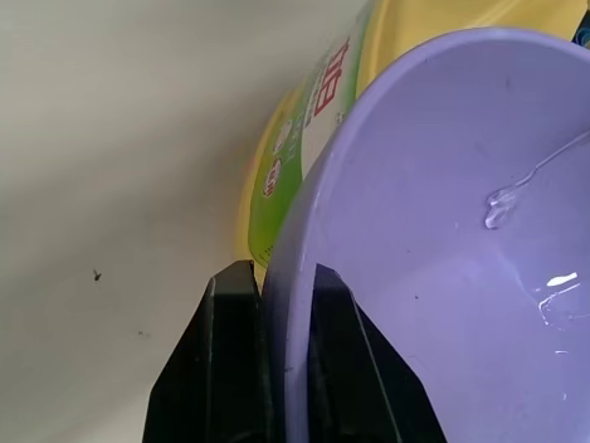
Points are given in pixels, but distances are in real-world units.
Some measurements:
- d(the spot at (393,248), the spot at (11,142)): 10 inches
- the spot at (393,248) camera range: 5 inches
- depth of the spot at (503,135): 5 inches
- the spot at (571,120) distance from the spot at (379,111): 3 inches
